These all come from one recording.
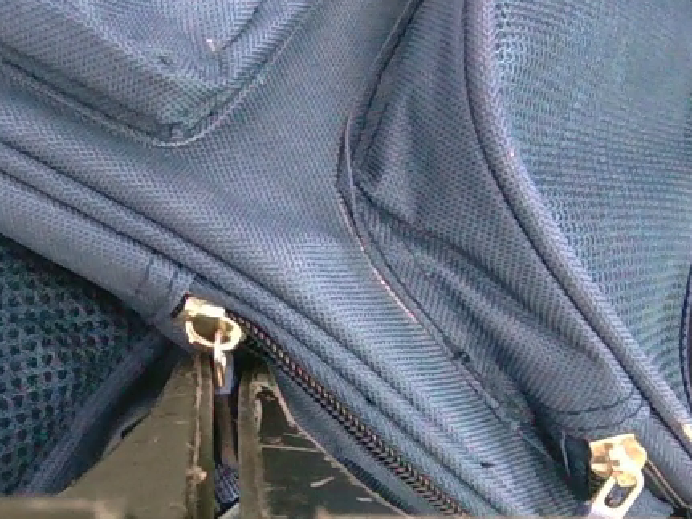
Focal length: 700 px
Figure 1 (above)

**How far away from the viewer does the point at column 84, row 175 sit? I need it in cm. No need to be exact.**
12 cm.

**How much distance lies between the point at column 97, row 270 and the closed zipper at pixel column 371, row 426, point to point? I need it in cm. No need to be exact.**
6 cm.

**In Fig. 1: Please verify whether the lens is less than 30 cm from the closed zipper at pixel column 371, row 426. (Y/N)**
Y.

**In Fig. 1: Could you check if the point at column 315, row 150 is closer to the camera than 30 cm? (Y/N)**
Y.

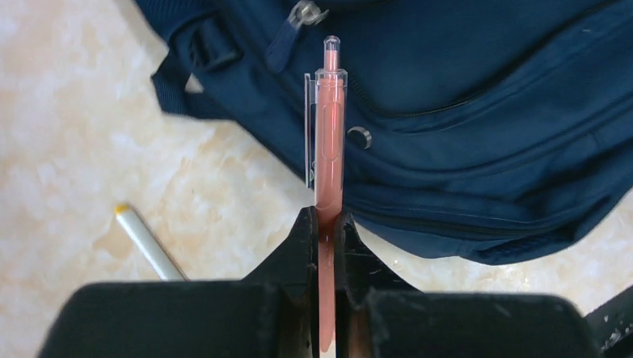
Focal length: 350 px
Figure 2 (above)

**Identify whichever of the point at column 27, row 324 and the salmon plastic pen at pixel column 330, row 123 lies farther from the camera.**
The point at column 27, row 324.

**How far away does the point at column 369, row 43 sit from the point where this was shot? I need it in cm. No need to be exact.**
17 cm.

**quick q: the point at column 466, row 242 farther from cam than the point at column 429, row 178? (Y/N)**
Y.

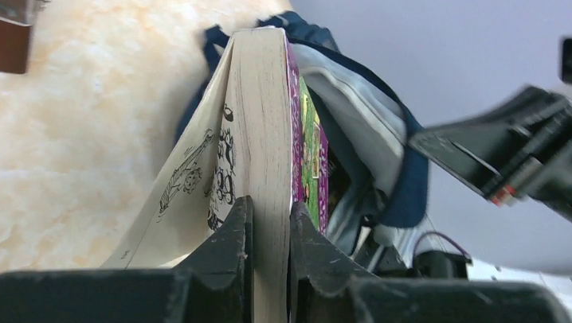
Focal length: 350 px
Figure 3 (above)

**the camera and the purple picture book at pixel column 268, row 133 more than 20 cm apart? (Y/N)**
N.

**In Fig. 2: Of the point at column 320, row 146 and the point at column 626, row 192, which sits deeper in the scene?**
The point at column 626, row 192.

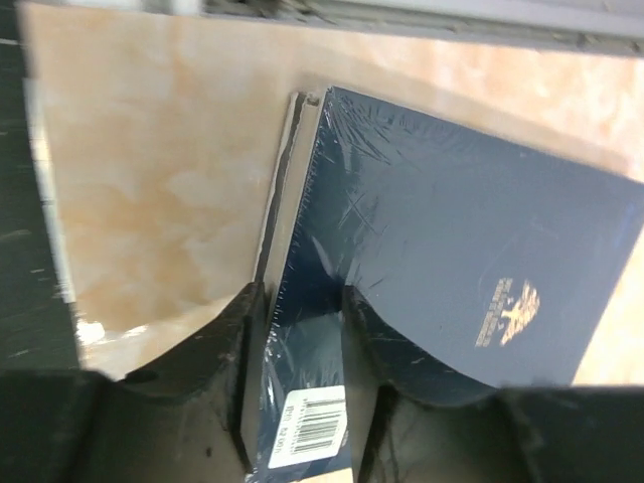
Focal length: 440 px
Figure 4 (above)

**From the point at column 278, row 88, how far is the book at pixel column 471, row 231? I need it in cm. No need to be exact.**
10 cm.

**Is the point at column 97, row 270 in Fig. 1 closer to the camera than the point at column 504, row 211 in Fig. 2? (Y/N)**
Y.

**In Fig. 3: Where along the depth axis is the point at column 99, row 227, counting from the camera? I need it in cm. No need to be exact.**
32 cm.

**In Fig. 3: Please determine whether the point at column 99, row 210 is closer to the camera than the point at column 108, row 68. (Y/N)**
Y.

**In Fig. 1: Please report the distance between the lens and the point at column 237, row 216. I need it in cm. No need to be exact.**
12 cm.

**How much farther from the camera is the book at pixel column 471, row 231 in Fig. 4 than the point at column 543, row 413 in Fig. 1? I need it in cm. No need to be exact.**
3 cm.

